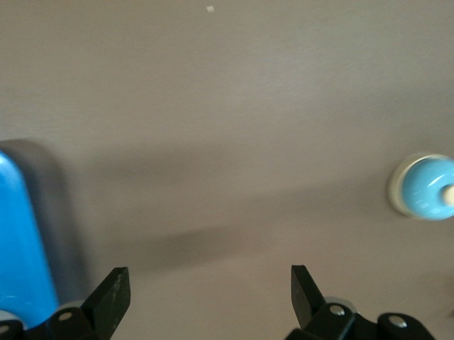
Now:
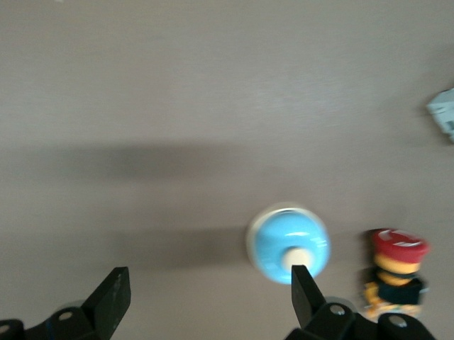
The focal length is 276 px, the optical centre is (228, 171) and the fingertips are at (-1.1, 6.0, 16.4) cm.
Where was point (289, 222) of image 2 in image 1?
[434, 166]
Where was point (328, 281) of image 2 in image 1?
out of view
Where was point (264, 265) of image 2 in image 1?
[419, 207]
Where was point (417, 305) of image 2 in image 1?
out of view
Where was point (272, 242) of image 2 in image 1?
[425, 186]
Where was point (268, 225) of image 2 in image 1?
[416, 173]
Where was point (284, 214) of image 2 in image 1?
[424, 162]
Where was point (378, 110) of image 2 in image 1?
out of view
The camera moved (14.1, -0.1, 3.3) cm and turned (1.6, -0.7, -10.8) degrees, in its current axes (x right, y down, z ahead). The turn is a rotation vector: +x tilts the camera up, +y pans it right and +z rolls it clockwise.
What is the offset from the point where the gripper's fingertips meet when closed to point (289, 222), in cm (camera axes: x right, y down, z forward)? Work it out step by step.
Same point in image 1: (434, 166)
Lens distortion: small
Without the rotation = (434, 166) rotated by (-1.6, 0.7, 10.8) degrees = (436, 213)
Parallax in x = 436 − 289 = 147 px
Pixels from centre = 436 − 228 = 208 px
Depth = (focal length × move right − pixels from centre × move ahead) / parallax = (276 × 14.1 − 208 × 3.3) / 147 = (3891.6 − 686.4) / 147 = 3205.2 / 147 = 21.8 cm
Right of the camera = (x − centre x) × depth / focal length = (289 − 228) × 21.8 / 276 = 4.8 cm
Down from the camera = (y − centre y) × depth / focal length = (222 − 171) × 21.8 / 276 = 4.0 cm
Offset = (right, down, depth) − fingertips = (4.8, 4.0, 21.8) − (-1.1, 6.0, 16.4) = (5.9, -2.0, 5.4) cm
Is that point where the fingertips would close? no
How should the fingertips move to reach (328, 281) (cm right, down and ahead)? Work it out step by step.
Same point in image 1: out of view, so can't triangulate
Estimated depth ≈ 24.4 cm
Right of the camera ≈ 9.0 cm
Down from the camera ≈ 9.9 cm
Offset = (right, down, depth) − fingertips = (9.0, 9.9, 24.4) − (-1.1, 6.0, 16.4) = (10.1, 3.9, 8.0) cm
Is that point where the fingertips would close? no
